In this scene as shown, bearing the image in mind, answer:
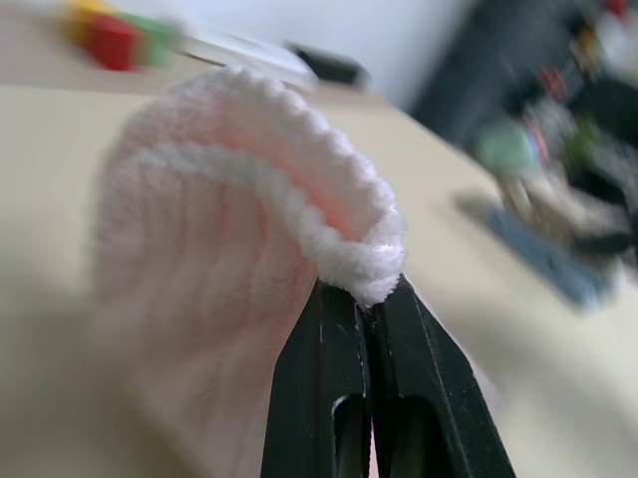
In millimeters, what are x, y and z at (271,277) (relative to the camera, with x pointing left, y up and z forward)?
(12, -9, 99)

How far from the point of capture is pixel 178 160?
0.107 metres

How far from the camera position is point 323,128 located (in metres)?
0.080

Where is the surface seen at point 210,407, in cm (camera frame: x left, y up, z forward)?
(3.0, -4.7, 10.8)

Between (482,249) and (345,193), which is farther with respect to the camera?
(482,249)

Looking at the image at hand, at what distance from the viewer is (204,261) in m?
0.114

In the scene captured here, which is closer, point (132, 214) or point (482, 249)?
point (132, 214)

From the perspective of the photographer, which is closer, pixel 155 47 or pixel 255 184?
pixel 255 184

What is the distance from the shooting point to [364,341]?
0.066 meters

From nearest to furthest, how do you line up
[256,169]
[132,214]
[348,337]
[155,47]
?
[348,337] → [256,169] → [132,214] → [155,47]

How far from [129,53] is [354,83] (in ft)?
1.506

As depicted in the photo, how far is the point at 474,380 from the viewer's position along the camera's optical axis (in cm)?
6.2

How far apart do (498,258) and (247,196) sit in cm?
39.3

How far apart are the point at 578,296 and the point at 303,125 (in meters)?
0.460

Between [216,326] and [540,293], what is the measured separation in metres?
0.391

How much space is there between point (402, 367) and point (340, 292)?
17mm

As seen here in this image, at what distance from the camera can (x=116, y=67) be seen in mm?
389

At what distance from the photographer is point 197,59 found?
1.706 ft

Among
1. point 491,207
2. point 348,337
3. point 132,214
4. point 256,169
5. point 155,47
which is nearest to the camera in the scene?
point 348,337

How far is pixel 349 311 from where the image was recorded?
6.7 cm

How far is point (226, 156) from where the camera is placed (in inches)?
3.98

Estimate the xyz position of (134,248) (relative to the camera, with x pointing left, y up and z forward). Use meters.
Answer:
(0.058, -0.002, 0.123)
